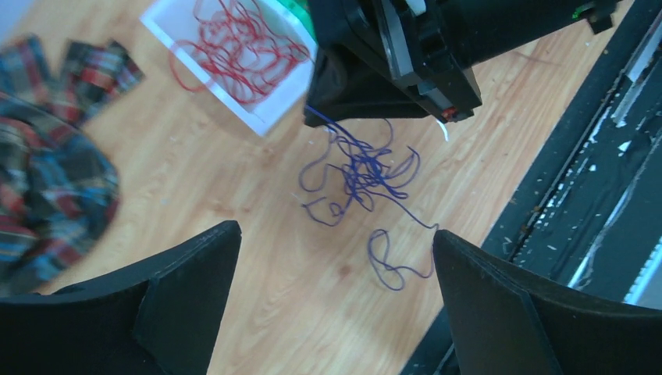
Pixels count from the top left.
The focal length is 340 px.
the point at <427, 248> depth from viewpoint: 39.5 cm.
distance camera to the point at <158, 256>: 10.2 cm.
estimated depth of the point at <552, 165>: 39.5 cm.
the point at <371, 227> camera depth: 40.4 cm.
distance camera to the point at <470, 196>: 39.7 cm.
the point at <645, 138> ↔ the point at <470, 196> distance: 21.0 cm.
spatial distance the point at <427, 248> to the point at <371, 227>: 6.9 cm.
